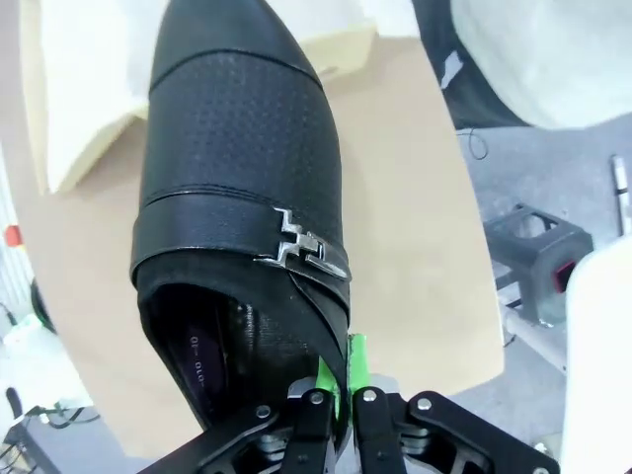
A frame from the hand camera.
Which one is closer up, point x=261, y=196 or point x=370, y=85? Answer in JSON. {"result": "point x=261, y=196"}
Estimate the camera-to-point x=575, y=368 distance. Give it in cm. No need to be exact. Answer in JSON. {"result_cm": 36}
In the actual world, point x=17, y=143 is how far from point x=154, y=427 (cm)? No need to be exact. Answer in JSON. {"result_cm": 47}
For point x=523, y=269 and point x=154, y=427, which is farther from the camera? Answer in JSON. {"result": "point x=523, y=269"}
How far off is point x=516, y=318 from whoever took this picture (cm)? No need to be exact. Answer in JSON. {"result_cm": 99}
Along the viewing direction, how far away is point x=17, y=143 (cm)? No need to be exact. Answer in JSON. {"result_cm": 40}
